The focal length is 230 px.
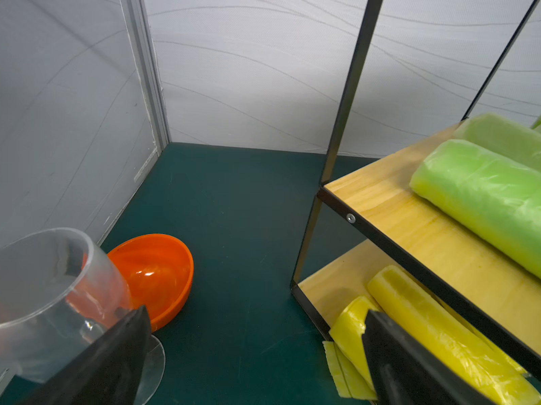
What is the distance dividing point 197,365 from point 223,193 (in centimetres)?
26.9

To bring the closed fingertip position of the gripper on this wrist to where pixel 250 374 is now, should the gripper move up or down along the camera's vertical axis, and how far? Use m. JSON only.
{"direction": "down", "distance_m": 0.122}

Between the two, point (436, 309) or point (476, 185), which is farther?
point (436, 309)

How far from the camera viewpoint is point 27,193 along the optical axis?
0.27 meters

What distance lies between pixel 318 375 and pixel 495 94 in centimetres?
65.0

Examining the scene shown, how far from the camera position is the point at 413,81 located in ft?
1.61

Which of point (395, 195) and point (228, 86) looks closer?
point (395, 195)

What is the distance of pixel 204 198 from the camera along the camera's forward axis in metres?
0.43

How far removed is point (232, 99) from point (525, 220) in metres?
0.48

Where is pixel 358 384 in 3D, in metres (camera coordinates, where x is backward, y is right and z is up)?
(-0.224, 0.082, -0.160)

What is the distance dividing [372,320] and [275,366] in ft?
0.68

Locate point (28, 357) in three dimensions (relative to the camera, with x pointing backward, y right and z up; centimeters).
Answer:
(-11.7, -13.0, -7.8)

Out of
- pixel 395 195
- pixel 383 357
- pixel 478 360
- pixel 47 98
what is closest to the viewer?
pixel 383 357

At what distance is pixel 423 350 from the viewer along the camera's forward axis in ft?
0.23

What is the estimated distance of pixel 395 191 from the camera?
189 millimetres

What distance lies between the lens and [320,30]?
16.75 inches

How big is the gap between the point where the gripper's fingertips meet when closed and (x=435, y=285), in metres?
0.11

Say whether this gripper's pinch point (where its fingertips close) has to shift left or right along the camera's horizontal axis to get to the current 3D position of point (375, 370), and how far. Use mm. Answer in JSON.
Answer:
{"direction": "right", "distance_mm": 45}

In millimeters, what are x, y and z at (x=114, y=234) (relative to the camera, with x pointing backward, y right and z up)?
(-358, -256, -49)

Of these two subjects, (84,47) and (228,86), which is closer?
(84,47)

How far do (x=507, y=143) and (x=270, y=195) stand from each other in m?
0.33

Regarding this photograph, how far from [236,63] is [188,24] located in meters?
0.11

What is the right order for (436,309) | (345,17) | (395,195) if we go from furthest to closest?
1. (345,17)
2. (436,309)
3. (395,195)

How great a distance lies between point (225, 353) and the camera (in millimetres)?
254

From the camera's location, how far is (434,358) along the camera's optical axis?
0.216 feet

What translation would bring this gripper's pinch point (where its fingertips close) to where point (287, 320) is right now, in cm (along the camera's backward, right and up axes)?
(-19.0, 2.6, -8.8)

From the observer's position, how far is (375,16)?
14.0cm
